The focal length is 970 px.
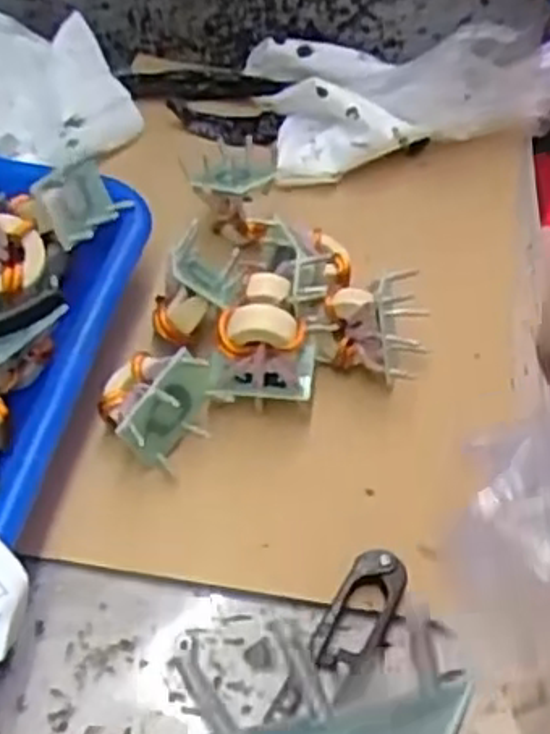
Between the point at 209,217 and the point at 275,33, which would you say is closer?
the point at 209,217

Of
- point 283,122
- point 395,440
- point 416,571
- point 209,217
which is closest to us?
point 416,571

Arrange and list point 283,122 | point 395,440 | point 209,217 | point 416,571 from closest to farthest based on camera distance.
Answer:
1. point 416,571
2. point 395,440
3. point 209,217
4. point 283,122

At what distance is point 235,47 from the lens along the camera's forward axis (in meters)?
0.511

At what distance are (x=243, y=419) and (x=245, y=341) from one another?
0.104ft

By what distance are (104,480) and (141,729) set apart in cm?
9.5

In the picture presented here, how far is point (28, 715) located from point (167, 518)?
0.081 m

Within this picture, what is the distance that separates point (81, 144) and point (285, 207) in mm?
98

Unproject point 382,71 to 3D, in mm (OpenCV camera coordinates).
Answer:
(51, -139, 480)

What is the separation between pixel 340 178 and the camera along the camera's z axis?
1.541 ft

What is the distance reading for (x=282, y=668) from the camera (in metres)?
0.308

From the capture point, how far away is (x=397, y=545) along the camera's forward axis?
13.38 inches

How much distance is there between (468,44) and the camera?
0.447 meters

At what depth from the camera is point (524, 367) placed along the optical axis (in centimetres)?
40.0

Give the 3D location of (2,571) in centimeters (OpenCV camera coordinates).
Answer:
(-8.1, 6.1, 28.5)

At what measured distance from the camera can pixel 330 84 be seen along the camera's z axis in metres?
0.467

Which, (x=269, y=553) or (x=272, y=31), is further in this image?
(x=272, y=31)

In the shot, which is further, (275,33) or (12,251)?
(275,33)

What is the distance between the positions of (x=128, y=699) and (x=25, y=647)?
0.038 m

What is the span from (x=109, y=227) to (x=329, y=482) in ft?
0.439

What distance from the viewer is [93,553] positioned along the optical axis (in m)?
0.330

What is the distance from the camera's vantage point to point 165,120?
0.491 meters

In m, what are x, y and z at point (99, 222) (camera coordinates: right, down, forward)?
(-0.069, -0.056, 0.394)
